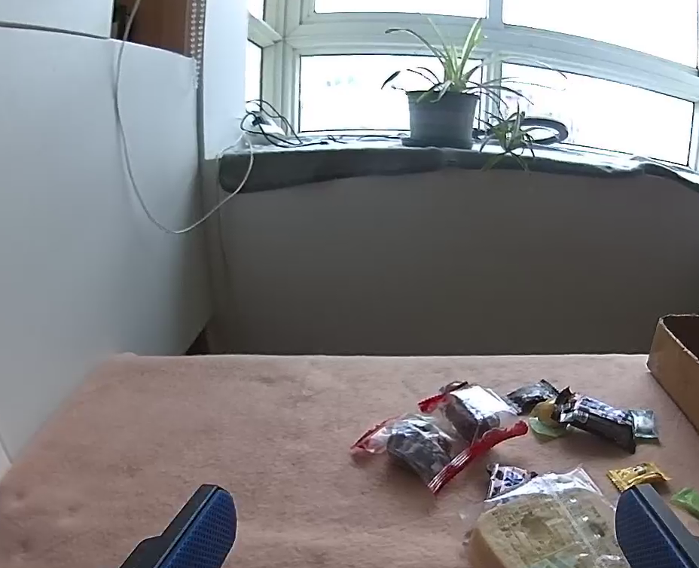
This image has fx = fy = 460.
**Question:** Checking: how far is the point at (330, 391) from my camera right now? Measure in m. Tell me briefly.
**Answer:** Estimated at 0.43 metres.

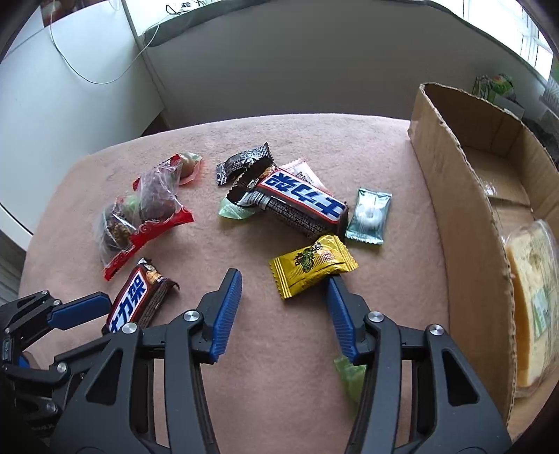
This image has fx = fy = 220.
**Question:** Checking: how far is the point at (182, 69) from my camera right now? Measure in m. Tell me briefly.
**Answer:** Estimated at 0.51 metres.

